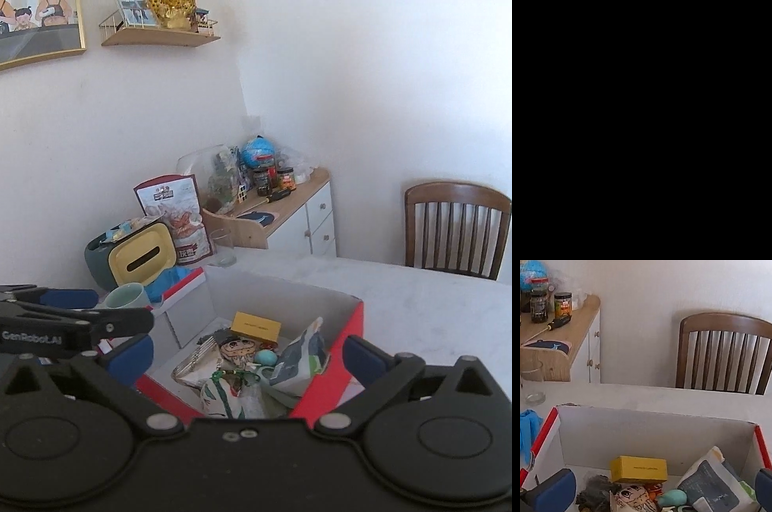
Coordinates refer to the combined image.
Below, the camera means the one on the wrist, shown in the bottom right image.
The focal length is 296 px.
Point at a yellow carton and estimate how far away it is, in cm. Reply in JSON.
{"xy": [638, 469], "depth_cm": 37.7}
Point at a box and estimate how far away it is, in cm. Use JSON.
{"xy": [653, 421], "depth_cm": 39.3}
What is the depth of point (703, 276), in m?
1.142
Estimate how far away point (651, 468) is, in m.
0.387
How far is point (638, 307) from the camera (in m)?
1.198
